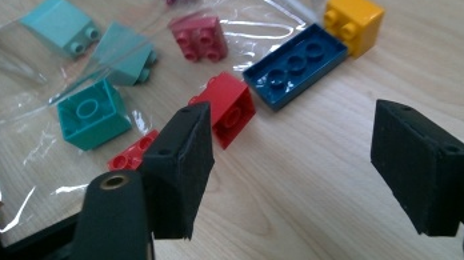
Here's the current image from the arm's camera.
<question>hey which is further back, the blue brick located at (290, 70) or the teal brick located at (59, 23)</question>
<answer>teal brick</answer>
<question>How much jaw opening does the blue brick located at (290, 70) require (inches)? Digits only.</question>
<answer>1.3</answer>
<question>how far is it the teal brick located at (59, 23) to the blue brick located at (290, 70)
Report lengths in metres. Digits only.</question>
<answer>0.173</answer>
